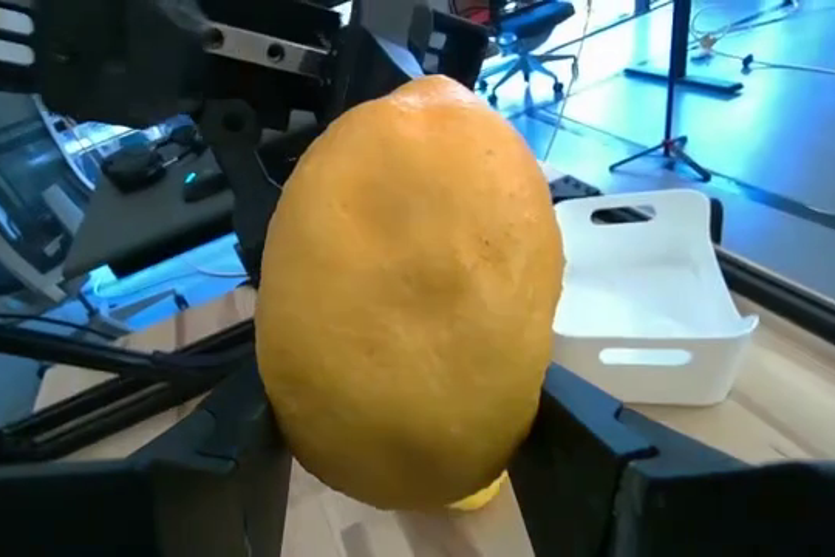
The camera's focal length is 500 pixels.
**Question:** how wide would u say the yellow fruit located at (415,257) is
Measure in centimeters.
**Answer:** 4.6 centimeters

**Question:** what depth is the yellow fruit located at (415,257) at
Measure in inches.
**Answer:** 2.8 inches

